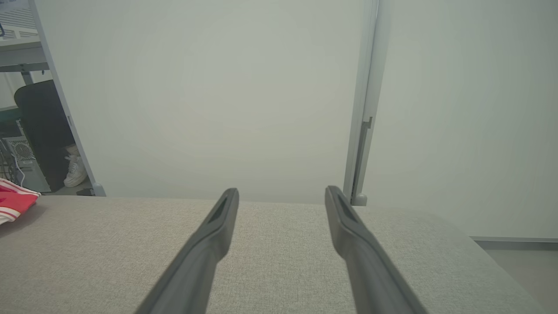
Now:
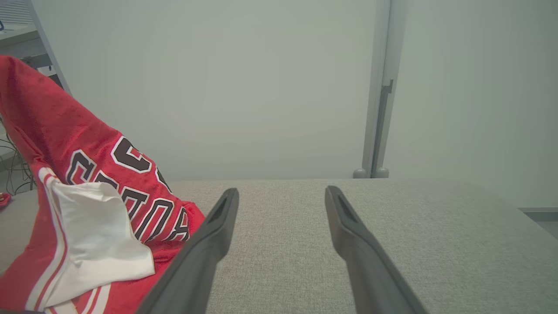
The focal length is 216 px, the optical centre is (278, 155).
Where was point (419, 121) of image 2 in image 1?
[394, 154]
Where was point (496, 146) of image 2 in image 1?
[462, 180]
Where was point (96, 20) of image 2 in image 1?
[101, 38]
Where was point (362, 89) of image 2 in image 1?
[345, 122]
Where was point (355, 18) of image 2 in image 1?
[341, 61]
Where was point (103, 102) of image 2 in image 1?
[97, 114]
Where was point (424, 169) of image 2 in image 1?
[398, 197]
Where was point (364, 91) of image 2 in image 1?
[346, 124]
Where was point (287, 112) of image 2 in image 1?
[275, 137]
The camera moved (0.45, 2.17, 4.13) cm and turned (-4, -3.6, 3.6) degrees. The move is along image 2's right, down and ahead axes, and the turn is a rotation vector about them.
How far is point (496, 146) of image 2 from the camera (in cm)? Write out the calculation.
Same point in image 1: (462, 180)
Lens distortion: too large to triangulate
Depth ≈ 59.5 cm
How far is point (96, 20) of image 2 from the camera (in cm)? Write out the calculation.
Same point in image 1: (101, 38)
Lens distortion: too large to triangulate
Depth ≈ 56.1 cm
